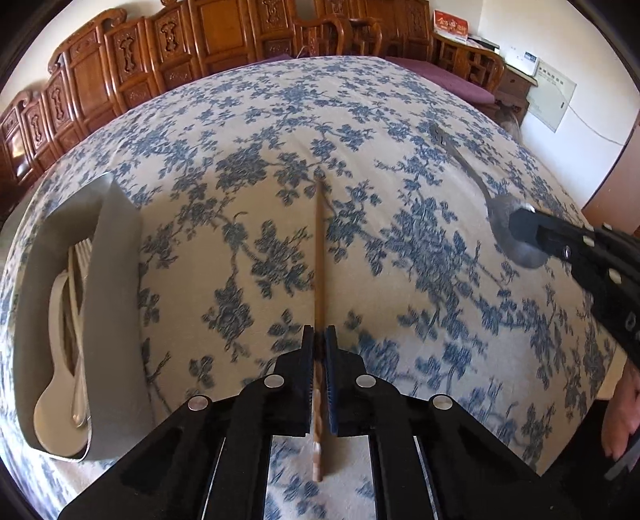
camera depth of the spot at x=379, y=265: 0.15 m
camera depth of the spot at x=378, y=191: 0.19 m
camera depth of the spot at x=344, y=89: 0.31 m
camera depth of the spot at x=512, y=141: 0.26 m
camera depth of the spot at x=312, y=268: 0.15 m
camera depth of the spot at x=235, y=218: 0.17 m
